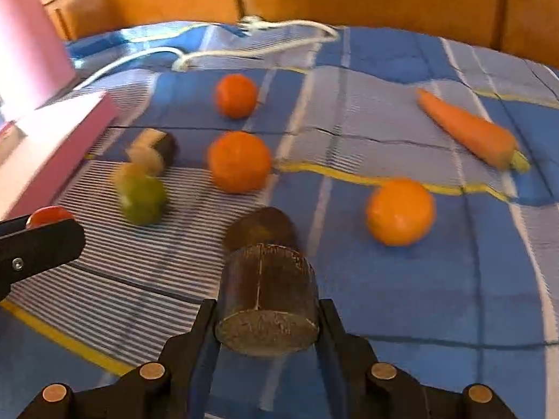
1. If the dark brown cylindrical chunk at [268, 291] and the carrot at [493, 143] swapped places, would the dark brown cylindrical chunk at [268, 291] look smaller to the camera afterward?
yes
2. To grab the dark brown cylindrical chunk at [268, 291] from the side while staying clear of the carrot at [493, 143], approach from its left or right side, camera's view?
left
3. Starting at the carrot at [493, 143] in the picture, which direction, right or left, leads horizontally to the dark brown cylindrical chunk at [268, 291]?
left
